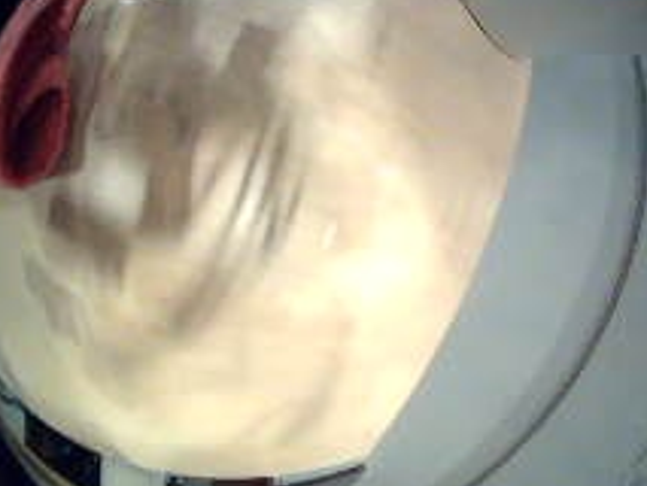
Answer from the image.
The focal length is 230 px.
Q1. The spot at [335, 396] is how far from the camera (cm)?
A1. 19 centimetres.

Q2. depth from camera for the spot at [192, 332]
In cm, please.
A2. 13 centimetres.

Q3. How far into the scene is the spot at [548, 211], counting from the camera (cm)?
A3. 42 centimetres.

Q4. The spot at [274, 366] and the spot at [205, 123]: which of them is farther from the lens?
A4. The spot at [274, 366].

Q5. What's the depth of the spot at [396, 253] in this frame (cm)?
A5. 16 centimetres.

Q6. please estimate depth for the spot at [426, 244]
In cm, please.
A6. 17 centimetres.

